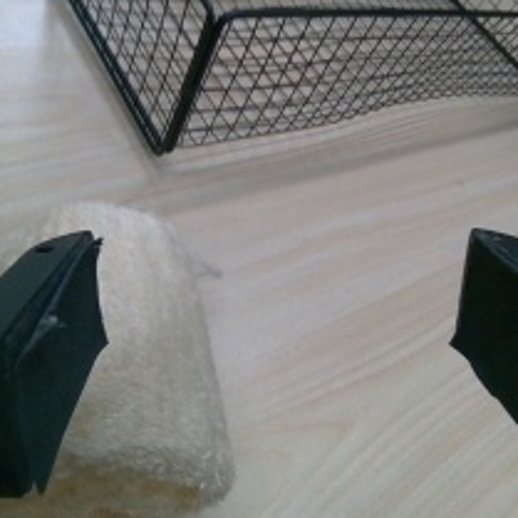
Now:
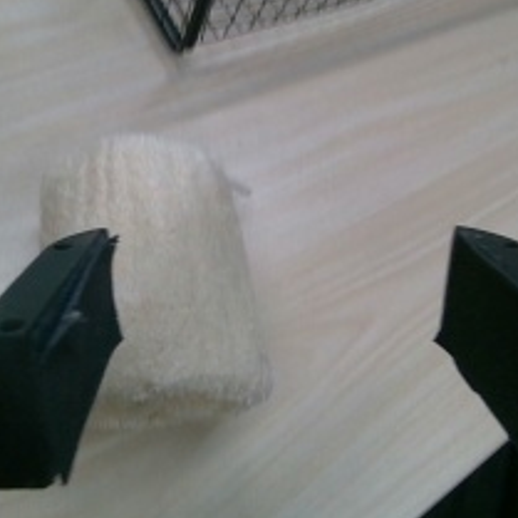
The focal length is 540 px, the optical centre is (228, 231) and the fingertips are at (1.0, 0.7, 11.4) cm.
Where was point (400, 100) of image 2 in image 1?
[368, 209]
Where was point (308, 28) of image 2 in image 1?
[279, 142]
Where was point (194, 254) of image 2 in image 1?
[159, 317]
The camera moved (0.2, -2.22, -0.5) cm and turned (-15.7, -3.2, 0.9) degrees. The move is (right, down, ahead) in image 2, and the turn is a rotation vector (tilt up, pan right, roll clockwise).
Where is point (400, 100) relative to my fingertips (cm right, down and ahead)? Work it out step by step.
In image 1: (368, 209)
Lens distortion: small
With the camera's turn undone = (368, 209) rotated by (15.7, 3.2, -0.9) degrees = (407, 51)
Shift in y = 51 - 100 = -49 px
Pixels from centre = 51 - 231 = -180 px
Depth = (focal length × move down - pixels from centre × move ahead) / shift = (540 × (-2.22) - (-180) × (-0.5)) / (-49) = (-1198.8 - 90) / (-49) = -1288.8 / (-49) = 26.3 cm
Right of the camera = (x - centre x) × depth / focal length = (400 - 228) × 26.3 / 540 = 8.4 cm
Down from the camera = (y - centre y) × depth / focal length = (100 - 231) × 26.3 / 540 = -6.4 cm
From the fingertips = (right, down, depth) - fingertips = (8.4, -6.4, 26.3) - (1.0, 0.7, 11.4) = (7.4, -7.1, 14.9) cm
Would closing now pinch that exact spot? no
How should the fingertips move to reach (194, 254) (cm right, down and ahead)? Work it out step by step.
In image 1: (159, 317)
Lens distortion: small
With the camera's turn undone = (159, 317) rotated by (15.7, 3.2, -0.9) degrees = (190, 169)
Shift in y = 169 - 254 = -85 px
Pixels from centre = 169 - 231 = -62 px
Depth = (focal length × move down - pixels from centre × move ahead) / shift = (540 × (-2.22) - (-62) × (-0.5)) / (-85) = (-1198.8 - 31) / (-85) = -1229.8 / (-85) = 14.5 cm
Right of the camera = (x - centre x) × depth / focal length = (194 - 228) × 14.5 / 540 = -0.9 cm
Down from the camera = (y - centre y) × depth / focal length = (254 - 231) × 14.5 / 540 = 0.6 cm
From the fingertips = (right, down, depth) - fingertips = (-0.9, 0.6, 14.5) - (1.0, 0.7, 11.4) = (-1.9, -0.1, 3.1) cm
Would closing now pinch that exact spot? no
